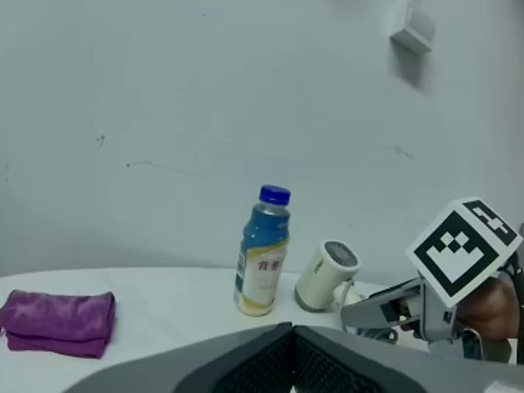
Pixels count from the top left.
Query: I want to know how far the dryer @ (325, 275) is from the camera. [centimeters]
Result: 32.3 cm
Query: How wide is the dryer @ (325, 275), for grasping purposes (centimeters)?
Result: 7.2 cm
